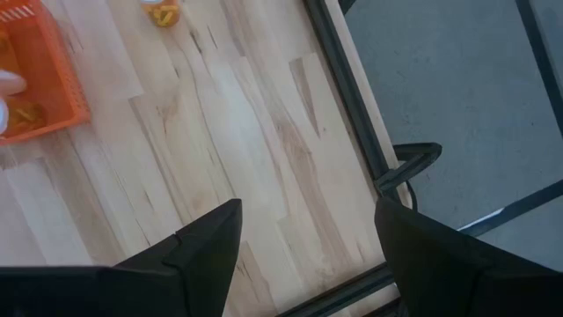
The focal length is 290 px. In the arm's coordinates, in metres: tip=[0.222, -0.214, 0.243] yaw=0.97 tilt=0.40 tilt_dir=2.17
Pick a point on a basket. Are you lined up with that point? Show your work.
Basket: at (54, 91)
Where the gripper would land: (259, 177)
Offset right in the image ≈ -0.238 m
Offset up in the image ≈ 0.100 m
Image right, in the arm's axes = (cos(yaw), sin(yaw)) = (cos(0.97), sin(0.97)) = (0.565, 0.825)
Image up, in the arm's axes = (-sin(yaw), cos(yaw)) = (-0.825, 0.565)
Move = offset right × image right + offset up × image up = -0.238 × (0.565, 0.825) + 0.100 × (-0.825, 0.565) = (-0.217, -0.140) m
New position = tip + move = (0.222, -0.214) + (-0.217, -0.140) = (0.005, -0.354) m
Length of the move = √((-0.217)² + (-0.140)²) = 0.258 m
Lined up (within 0.02 m)? 0.258 ≥ 0.02, so no
